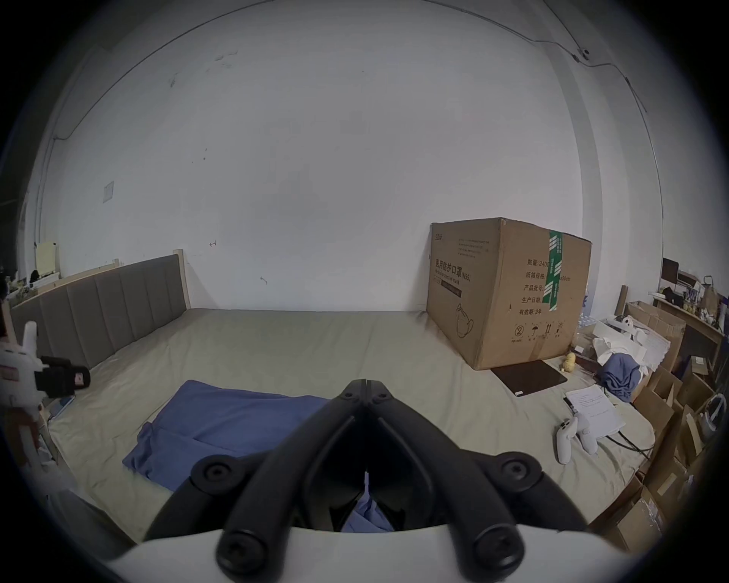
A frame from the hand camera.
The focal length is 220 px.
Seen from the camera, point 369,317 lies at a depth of 1.087 m.
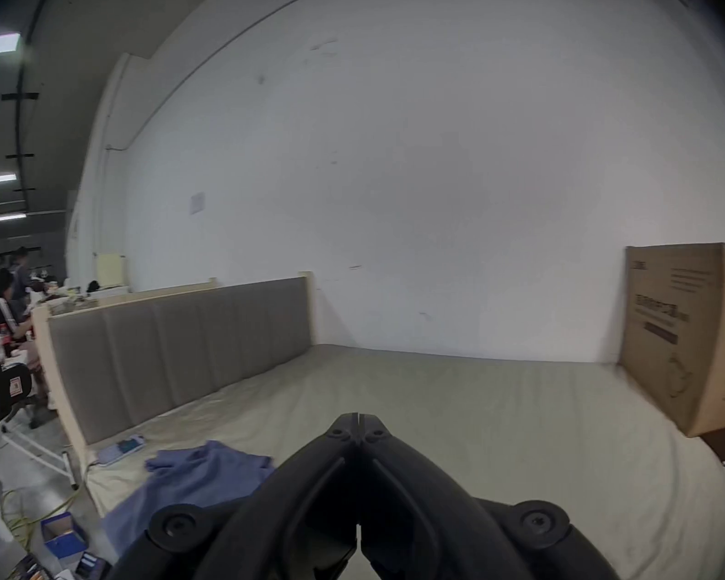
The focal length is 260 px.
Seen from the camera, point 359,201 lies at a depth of 1.215 m.
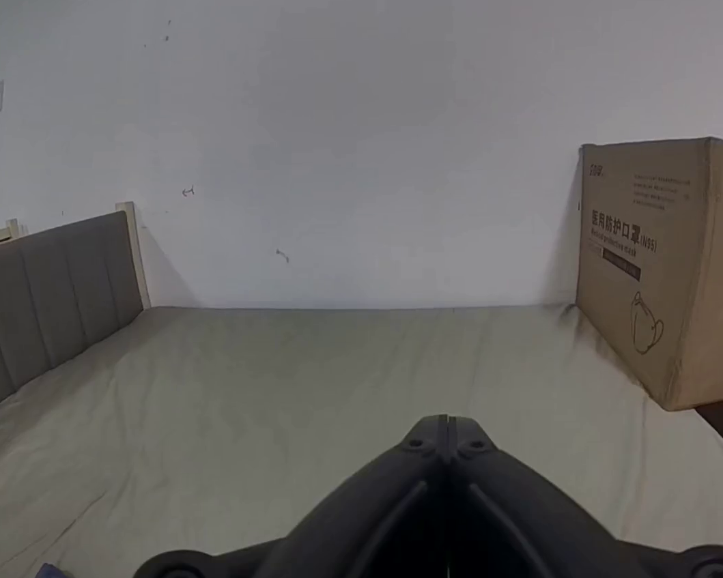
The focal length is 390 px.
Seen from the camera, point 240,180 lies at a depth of 1.186 m.
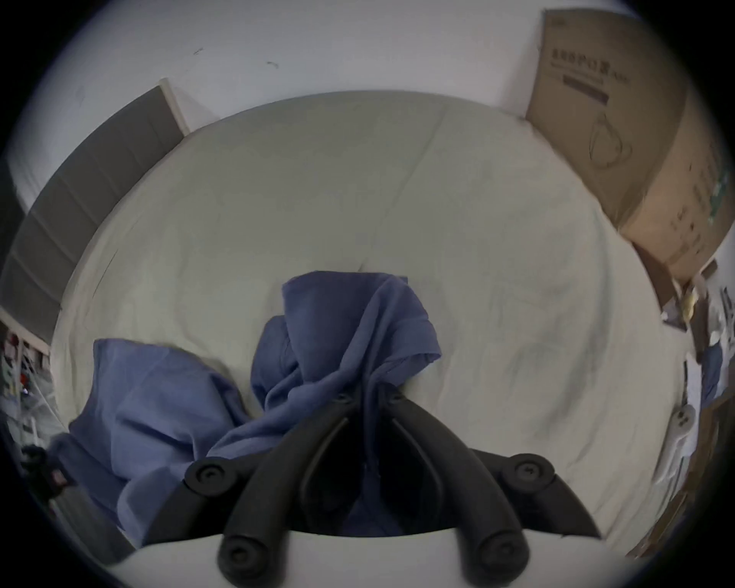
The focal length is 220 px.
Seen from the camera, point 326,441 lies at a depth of 0.063 m.
